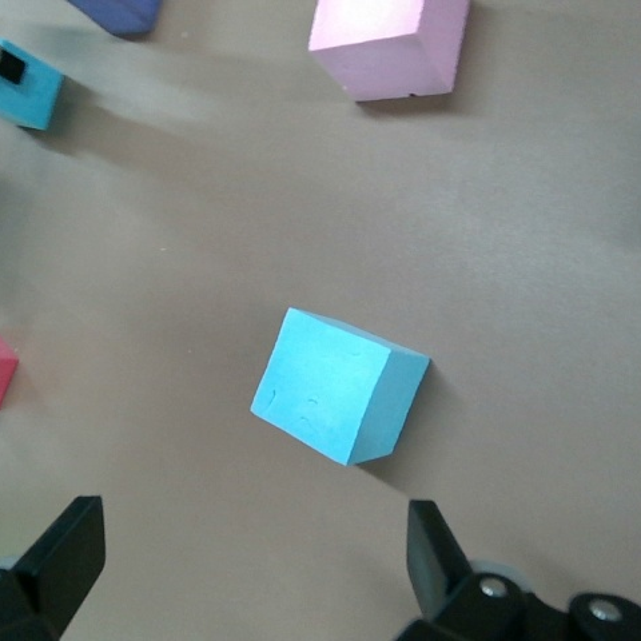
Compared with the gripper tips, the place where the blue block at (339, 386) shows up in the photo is higher.
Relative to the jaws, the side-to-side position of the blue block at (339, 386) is 1.3 inches to the right.
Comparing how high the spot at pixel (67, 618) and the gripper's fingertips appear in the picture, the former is lower.
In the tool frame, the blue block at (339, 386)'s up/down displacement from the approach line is 0.7 inches up.
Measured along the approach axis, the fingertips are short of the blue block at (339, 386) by 3.6 inches.
